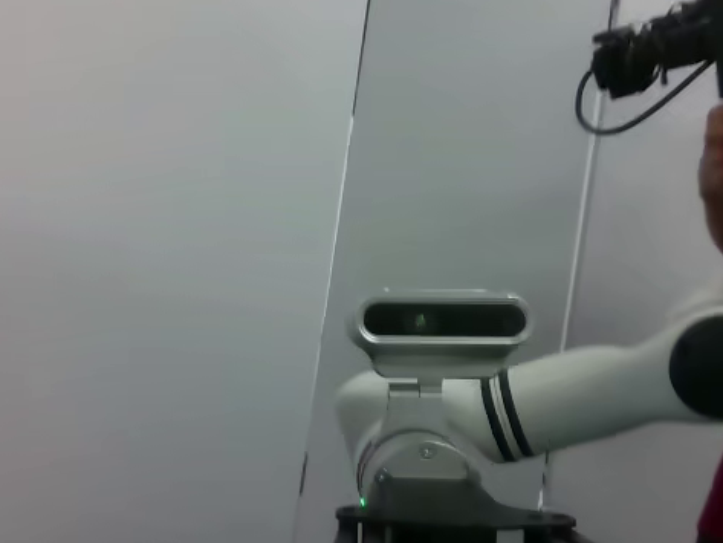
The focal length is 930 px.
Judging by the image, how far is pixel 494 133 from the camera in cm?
148.5

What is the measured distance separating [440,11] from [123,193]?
32.39 inches

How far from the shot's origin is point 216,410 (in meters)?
0.888

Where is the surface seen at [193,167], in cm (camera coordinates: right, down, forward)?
(-16.3, -10.1, 89.7)

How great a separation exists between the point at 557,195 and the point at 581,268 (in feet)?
0.391

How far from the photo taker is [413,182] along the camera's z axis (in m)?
1.519

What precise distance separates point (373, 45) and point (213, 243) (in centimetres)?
78.1

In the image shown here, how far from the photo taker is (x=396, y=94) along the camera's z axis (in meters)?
1.549

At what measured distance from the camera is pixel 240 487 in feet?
2.905

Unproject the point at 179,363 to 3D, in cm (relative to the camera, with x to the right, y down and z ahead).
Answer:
(-17.5, 8.9, 88.8)

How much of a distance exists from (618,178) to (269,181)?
689 mm

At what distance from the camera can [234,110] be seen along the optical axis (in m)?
0.903

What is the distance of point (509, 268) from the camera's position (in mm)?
1447

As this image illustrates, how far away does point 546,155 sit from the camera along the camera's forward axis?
145.1 cm

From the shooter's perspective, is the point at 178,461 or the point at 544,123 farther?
the point at 544,123

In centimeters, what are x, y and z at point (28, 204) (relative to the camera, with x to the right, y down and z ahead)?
(-32.0, -6.5, 88.4)

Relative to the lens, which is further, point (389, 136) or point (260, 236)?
point (389, 136)

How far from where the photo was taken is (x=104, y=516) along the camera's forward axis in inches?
34.55

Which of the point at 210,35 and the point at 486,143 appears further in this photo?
the point at 486,143

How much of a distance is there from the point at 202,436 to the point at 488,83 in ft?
2.767

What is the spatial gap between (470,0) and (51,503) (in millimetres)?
1042
